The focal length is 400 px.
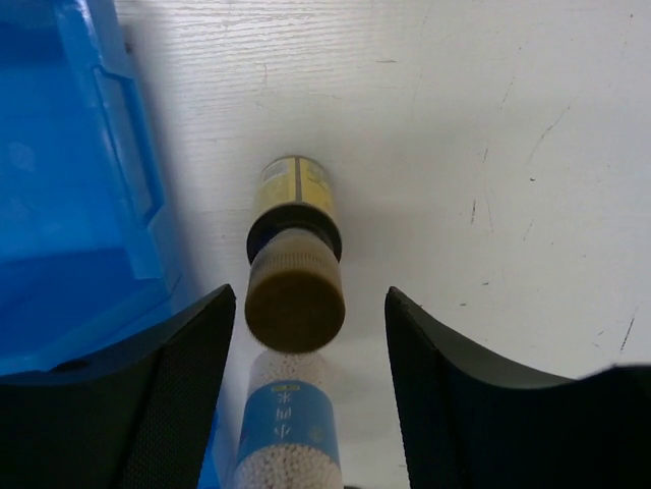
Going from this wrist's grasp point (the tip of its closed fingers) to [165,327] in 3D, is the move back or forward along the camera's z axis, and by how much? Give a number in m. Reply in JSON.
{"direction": "back", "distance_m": 0.050}

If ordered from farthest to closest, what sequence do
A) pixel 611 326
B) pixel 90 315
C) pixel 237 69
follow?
1. pixel 611 326
2. pixel 237 69
3. pixel 90 315

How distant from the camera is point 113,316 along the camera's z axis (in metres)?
0.181

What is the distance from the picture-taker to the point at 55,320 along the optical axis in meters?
0.177

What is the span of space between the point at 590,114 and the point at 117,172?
27.3 centimetres

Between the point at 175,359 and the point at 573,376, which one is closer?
the point at 175,359

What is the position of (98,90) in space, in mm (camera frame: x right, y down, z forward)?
(-98, -69, 170)

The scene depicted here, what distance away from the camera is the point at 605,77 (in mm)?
237

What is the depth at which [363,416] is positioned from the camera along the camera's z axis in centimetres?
32.0

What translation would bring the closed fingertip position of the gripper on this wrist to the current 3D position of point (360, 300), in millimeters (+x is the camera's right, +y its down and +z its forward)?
(31, 18, 130)

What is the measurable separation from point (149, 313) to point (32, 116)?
13.0cm

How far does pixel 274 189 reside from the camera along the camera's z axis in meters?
0.172

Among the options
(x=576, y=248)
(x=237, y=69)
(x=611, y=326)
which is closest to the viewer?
(x=237, y=69)

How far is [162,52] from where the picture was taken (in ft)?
0.700

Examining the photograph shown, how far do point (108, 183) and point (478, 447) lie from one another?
0.621ft

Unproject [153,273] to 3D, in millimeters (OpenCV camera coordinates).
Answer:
(-88, 12, 202)

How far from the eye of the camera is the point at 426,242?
0.268 meters

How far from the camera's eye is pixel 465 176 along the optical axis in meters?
0.253

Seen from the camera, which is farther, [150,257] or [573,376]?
[573,376]

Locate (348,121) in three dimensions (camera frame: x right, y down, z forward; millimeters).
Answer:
(13, -76, 235)

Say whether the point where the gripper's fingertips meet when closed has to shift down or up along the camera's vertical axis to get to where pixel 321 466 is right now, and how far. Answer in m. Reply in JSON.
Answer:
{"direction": "down", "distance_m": 0.092}

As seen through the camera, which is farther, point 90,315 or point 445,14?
point 445,14

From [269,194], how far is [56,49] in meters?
0.146

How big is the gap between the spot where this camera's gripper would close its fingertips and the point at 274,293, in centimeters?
4.3

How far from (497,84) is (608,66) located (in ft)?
0.223

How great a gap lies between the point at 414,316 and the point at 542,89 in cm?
20.0

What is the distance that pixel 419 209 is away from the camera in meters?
0.259
